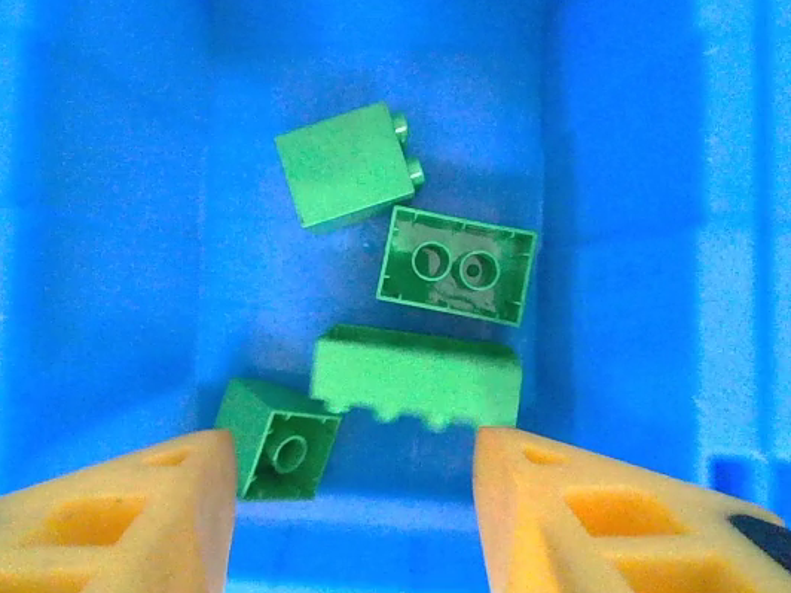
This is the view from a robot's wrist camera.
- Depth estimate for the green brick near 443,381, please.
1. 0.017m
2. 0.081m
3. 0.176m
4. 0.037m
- 3
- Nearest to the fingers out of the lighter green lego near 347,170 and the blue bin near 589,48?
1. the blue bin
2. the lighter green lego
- 2
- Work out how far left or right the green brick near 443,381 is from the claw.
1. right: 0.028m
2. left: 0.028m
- 1
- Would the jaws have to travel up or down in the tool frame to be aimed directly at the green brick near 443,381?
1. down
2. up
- 1
